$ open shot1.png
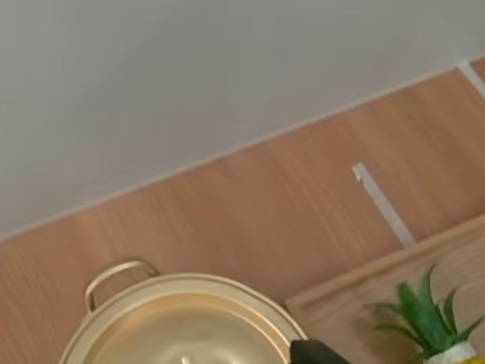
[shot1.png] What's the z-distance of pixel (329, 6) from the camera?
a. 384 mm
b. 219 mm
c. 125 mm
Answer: a
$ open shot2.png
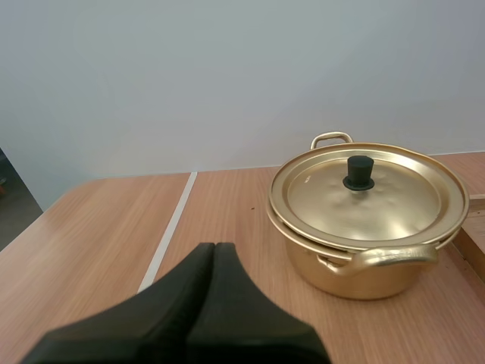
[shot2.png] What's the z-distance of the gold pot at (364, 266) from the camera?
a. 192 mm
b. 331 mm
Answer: a
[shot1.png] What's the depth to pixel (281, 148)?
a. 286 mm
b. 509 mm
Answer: b
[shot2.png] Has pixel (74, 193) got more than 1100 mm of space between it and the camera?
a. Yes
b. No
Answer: b
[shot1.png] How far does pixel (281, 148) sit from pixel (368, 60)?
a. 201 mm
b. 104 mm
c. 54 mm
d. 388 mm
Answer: b
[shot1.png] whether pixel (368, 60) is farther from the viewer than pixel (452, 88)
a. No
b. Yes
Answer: a
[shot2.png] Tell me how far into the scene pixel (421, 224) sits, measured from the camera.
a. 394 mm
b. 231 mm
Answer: b
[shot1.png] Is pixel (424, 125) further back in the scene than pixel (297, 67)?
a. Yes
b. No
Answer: a
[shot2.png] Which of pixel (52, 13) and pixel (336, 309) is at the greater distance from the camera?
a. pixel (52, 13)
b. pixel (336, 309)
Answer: a
